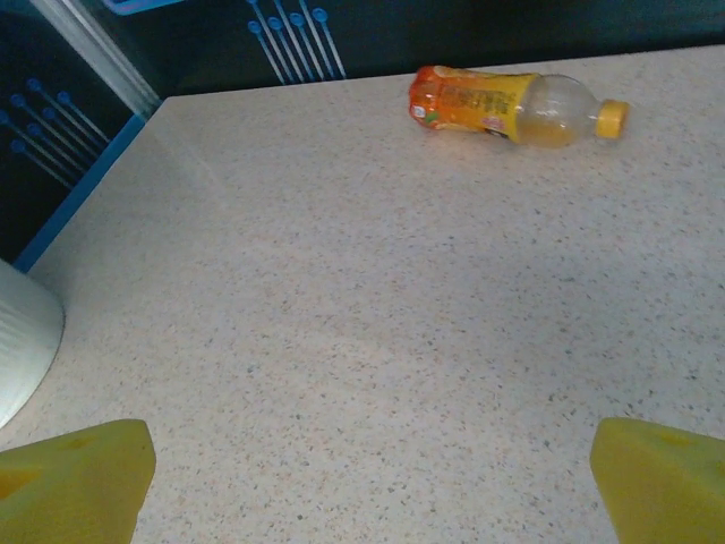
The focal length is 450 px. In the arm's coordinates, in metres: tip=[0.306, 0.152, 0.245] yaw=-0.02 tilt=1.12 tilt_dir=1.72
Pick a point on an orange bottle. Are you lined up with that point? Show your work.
Orange bottle: at (510, 108)
Spot straight below the gripper: below the picture
Gap right in the picture ≈ 0.077 m
Gap up in the picture ≈ 0.334 m
Picture right, in the arm's axes = (cos(yaw), sin(yaw)) = (cos(-0.02), sin(-0.02)) = (1.000, -0.020)
Picture up, in the arm's axes = (-sin(yaw), cos(yaw)) = (0.020, 1.000)
Move = gap right * picture right + gap up * picture up = 0.077 * (1.000, -0.020) + 0.334 * (0.020, 1.000) = (0.084, 0.332) m
Goal = tip + move = (0.306, 0.152) + (0.084, 0.332) = (0.390, 0.484) m
Distance to move = sqrt(0.084^2 + 0.332^2) = 0.342 m
Lined up (within 0.02 m)? 0.342 >= 0.02, so no
